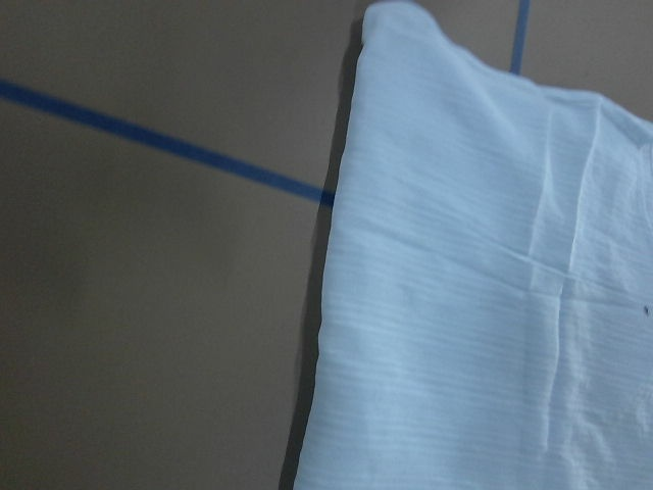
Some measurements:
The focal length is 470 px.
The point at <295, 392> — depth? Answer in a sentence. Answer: The camera is separated from the point at <295, 392> by 278mm.
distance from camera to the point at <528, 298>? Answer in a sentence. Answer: The point at <528, 298> appears at a camera distance of 330mm.
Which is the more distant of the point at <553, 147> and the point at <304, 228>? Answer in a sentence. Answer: In this photo, of the point at <553, 147> and the point at <304, 228>, the more distant one is the point at <553, 147>.
